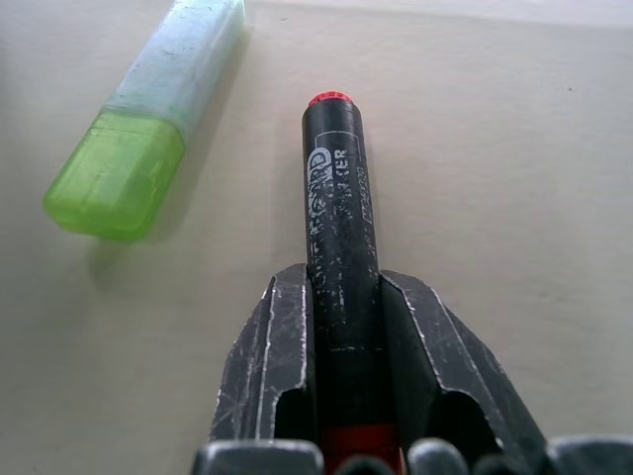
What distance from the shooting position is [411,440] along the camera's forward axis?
68mm

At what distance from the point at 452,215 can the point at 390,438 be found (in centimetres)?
6.9

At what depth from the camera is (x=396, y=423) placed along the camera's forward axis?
0.076 metres

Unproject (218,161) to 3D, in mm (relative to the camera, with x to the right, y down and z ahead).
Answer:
(-30, -25, 127)

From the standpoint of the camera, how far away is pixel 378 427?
0.075 meters

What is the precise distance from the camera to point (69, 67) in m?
0.151

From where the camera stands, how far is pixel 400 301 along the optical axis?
0.078 meters

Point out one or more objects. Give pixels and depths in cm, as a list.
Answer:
- red marker (338, 198): 9.9 cm

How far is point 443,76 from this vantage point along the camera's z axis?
15.3cm

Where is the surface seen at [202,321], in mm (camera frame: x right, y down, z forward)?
(-28, 21, 99)

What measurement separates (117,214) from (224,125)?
5.4 cm

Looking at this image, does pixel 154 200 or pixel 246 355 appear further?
pixel 154 200

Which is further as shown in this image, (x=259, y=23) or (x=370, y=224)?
(x=259, y=23)

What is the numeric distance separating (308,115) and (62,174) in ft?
0.223

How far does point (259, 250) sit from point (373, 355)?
4.6 centimetres

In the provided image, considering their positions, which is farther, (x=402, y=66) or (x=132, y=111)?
(x=402, y=66)

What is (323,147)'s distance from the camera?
10.8 centimetres

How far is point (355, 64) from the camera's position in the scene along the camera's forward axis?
15.5 centimetres
